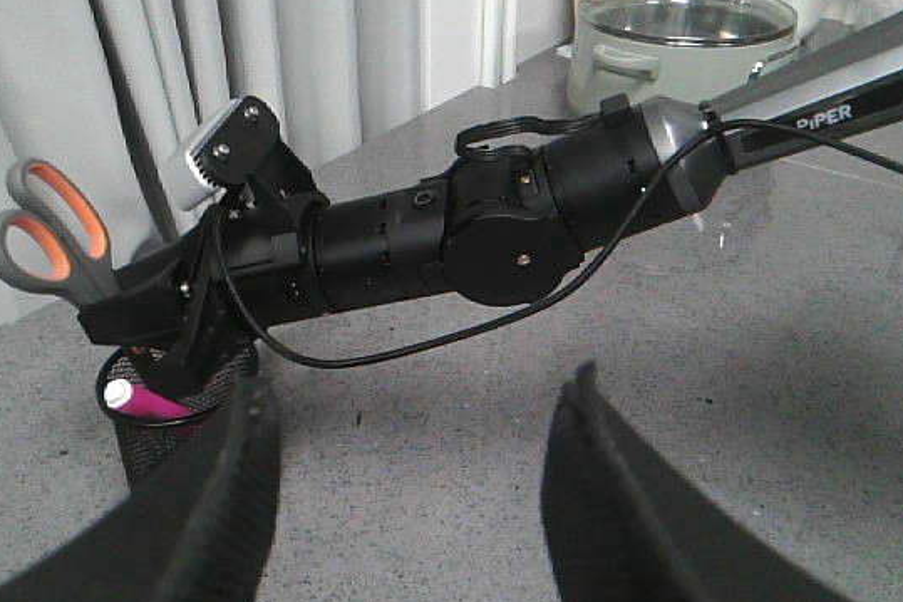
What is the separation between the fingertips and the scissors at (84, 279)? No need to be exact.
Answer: 36 centimeters
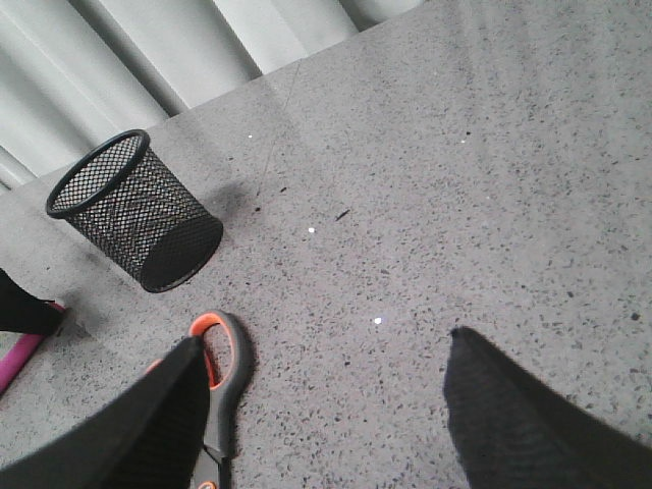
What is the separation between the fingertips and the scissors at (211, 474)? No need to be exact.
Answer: 17 centimeters
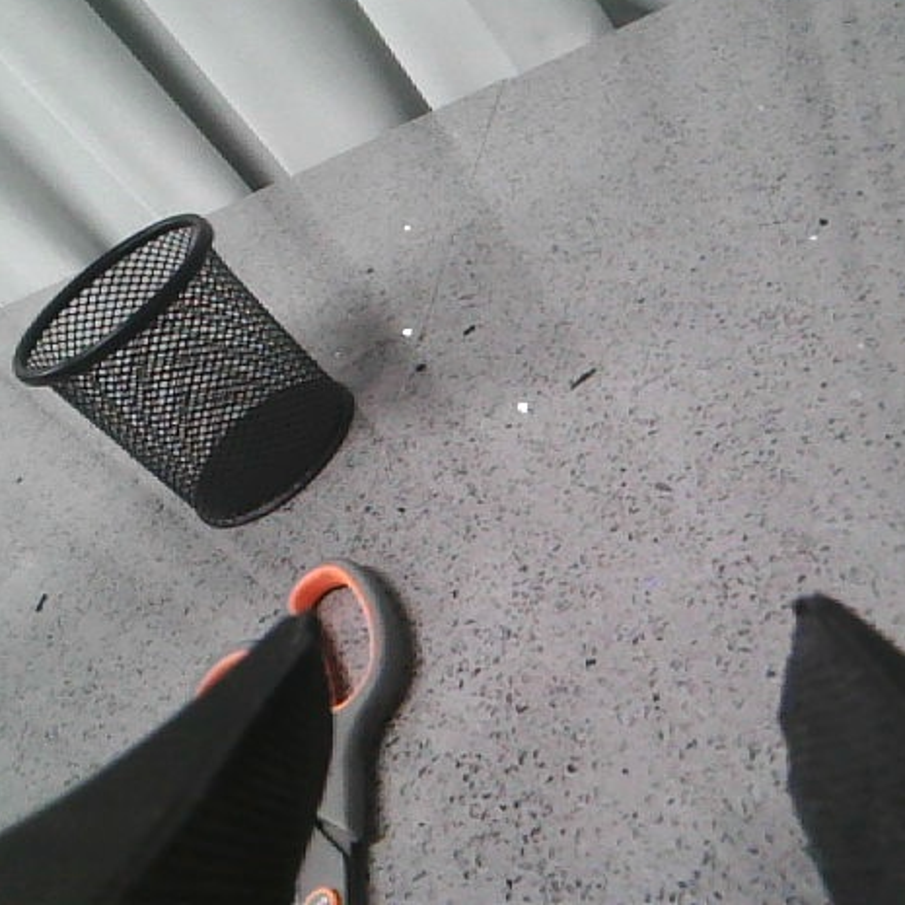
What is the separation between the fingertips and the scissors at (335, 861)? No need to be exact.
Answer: 17 centimeters
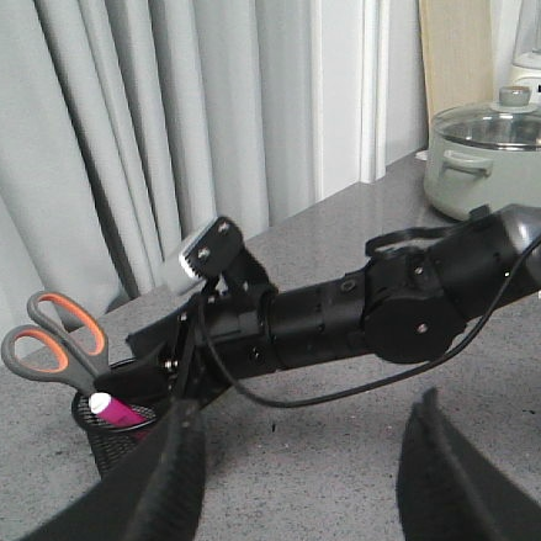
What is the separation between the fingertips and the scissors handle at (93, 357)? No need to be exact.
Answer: 38 centimeters
